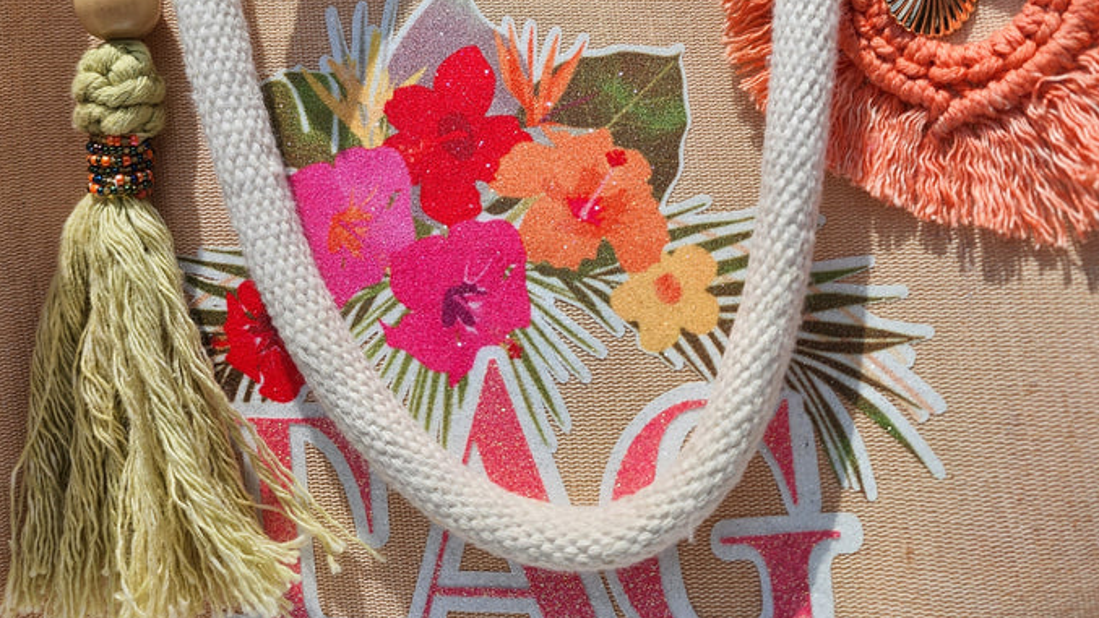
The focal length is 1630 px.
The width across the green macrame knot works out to 2 cm.
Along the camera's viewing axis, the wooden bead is 37 cm out.
